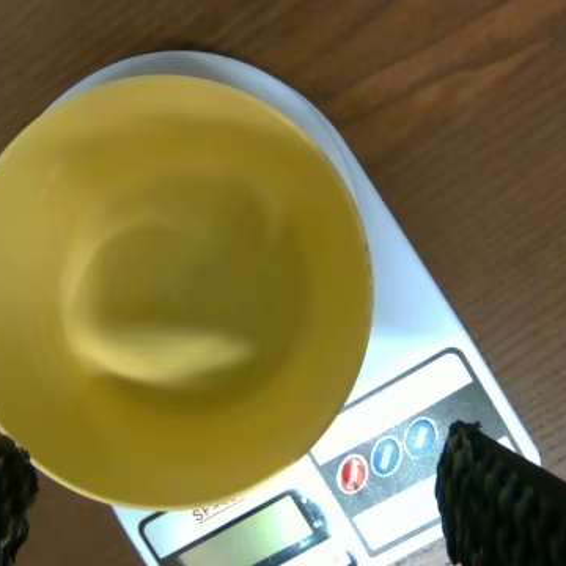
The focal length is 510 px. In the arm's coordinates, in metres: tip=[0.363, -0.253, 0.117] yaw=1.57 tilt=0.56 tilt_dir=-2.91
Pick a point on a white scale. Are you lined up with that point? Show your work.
White scale: at (345, 511)
Spot straight below the gripper: (263, 409)
Offset right in the image: about 0.028 m
Offset up in the image: about -0.043 m
Image right, in the arm's axes = (cos(yaw), sin(yaw)) = (cos(1.57), sin(1.57)) = (0.001, 1.000)
Image up, in the arm's axes = (-sin(yaw), cos(yaw)) = (-1.000, 0.001)
Move = offset right * image right + offset up * image up = 0.028 * (0.001, 1.000) + (-0.043) * (-1.000, 0.001) = (0.043, 0.028) m
New position = tip + move = (0.363, -0.253) + (0.043, 0.028) = (0.406, -0.225) m
Distance to move = sqrt(0.043^2 + 0.028^2) = 0.051 m
Lined up (within 0.02 m)? 0.051 >= 0.02, so no
